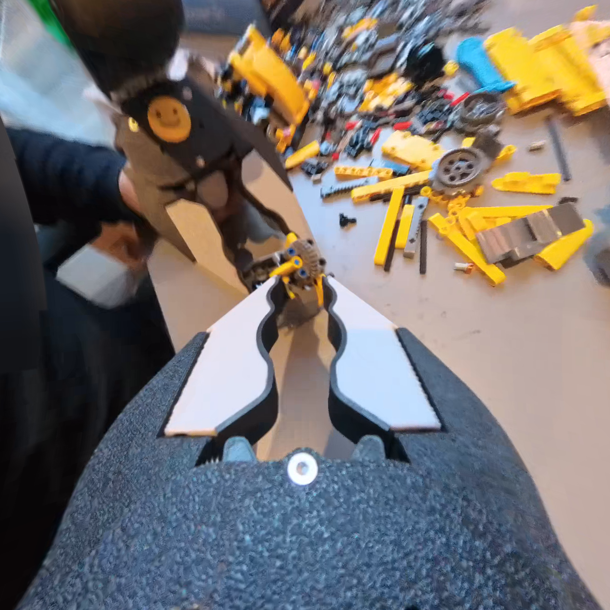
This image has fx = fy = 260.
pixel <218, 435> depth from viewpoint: 62 millimeters.
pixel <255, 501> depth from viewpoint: 47 millimeters.
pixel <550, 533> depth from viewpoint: 47 millimeters.
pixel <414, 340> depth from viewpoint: 91 millimeters.
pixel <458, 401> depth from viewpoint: 70 millimeters.
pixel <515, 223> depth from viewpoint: 183 millimeters.
